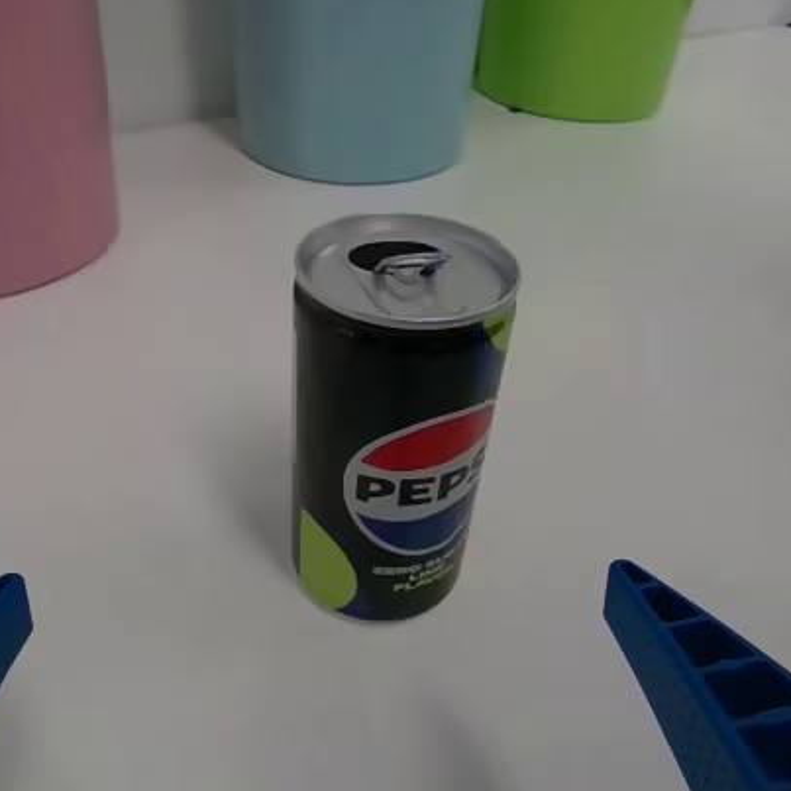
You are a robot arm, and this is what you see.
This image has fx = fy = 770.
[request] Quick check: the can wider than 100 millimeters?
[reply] no
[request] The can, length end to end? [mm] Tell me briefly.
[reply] Approximately 111 millimeters.
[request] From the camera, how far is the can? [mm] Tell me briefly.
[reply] It's about 173 millimeters away.
